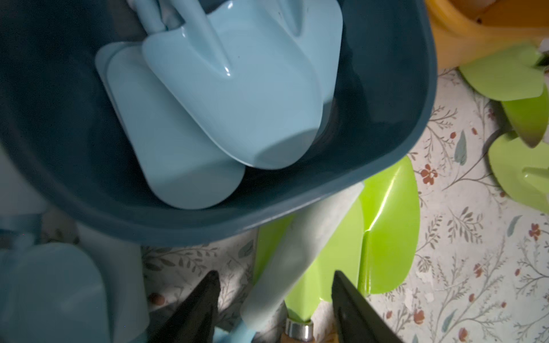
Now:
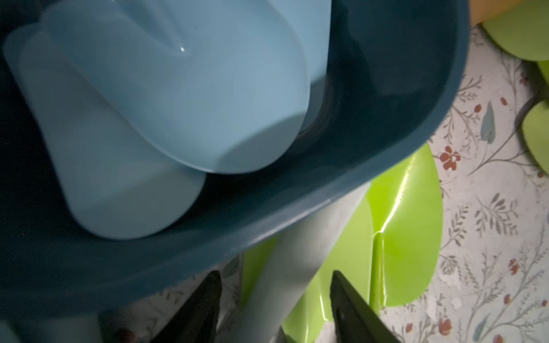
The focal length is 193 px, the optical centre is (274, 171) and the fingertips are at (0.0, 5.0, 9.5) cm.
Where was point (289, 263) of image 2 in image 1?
[298, 244]
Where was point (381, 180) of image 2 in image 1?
[371, 185]
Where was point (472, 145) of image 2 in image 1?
[447, 164]
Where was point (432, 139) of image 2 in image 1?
[414, 157]
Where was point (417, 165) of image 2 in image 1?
[400, 177]
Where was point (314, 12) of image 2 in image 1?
[326, 49]
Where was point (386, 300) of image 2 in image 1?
[370, 288]
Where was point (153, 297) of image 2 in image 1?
[182, 267]
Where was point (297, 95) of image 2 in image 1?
[312, 114]
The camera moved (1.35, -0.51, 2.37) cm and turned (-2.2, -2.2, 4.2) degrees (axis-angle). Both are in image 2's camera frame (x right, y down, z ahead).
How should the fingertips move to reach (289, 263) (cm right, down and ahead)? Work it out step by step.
Same point in image 1: (298, 244)
Lens distortion: small
Corrected for the turn = (298, 244) rotated by (2.2, 2.2, -4.2) degrees = (310, 234)
Disparity in y = 234 - 263 = -29 px
Pixels from centre = 234 - 171 = 63 px
Depth = (focal length × move down - pixels from centre × move ahead) / disparity = (193 × (-0.51) - 63 × 2.37) / (-29) = (-98.43 - 149.31) / (-29) = -247.74 / (-29) = 8.5 cm
Right of the camera ≈ 0.7 cm
Down from the camera ≈ 3.8 cm
From the fingertips = (right, down, depth) - fingertips = (0.7, 3.8, 8.5) - (0.0, 5.0, 9.5) = (0.7, -1.2, -1.0) cm
Between the fingers? maybe
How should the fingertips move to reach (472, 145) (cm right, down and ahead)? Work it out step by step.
Same point in image 1: (447, 164)
Lens distortion: small
Corrected for the turn = (447, 164) rotated by (2.2, 2.2, -4.2) degrees = (460, 143)
Disparity in x = 460 - 472 = -12 px
Pixels from centre = 460 - 274 = 186 px
Depth = (focal length × move right - pixels from centre × move ahead) / disparity = (193 × 1.35 - 186 × 2.37) / (-12) = (260.55 - 440.82) / (-12) = -180.27 / (-12) = 15.0 cm
Right of the camera ≈ 15.5 cm
Down from the camera ≈ -1.9 cm
From the fingertips = (right, down, depth) - fingertips = (15.5, -1.9, 15.0) - (0.0, 5.0, 9.5) = (15.5, -6.9, 5.5) cm
Between the fingers? no
